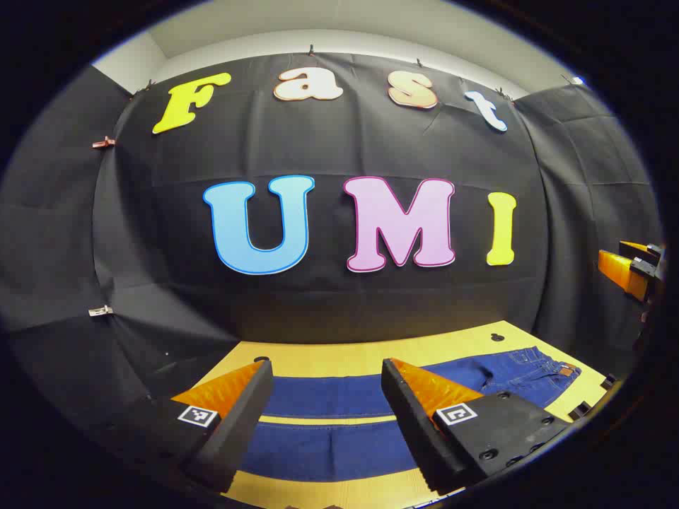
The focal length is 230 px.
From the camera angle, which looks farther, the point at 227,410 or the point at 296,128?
the point at 296,128

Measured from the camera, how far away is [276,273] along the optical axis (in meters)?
0.673

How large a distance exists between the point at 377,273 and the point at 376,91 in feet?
2.396

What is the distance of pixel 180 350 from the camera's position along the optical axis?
0.612 m

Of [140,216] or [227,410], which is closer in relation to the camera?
[227,410]

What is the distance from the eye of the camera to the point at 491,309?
75.3 centimetres

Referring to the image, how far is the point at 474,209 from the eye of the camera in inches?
26.74

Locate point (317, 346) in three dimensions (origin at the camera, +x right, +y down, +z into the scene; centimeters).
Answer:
(-7.6, 37.3, 74.2)

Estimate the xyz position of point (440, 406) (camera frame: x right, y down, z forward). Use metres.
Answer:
(0.048, 0.078, 0.073)

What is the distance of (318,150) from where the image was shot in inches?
24.56

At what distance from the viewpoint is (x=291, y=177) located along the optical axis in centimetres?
63.1

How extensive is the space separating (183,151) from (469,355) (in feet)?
4.128

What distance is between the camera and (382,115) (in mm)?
616

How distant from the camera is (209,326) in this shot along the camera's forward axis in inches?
28.34

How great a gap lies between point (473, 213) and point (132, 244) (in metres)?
1.229

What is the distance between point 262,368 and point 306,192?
599 millimetres
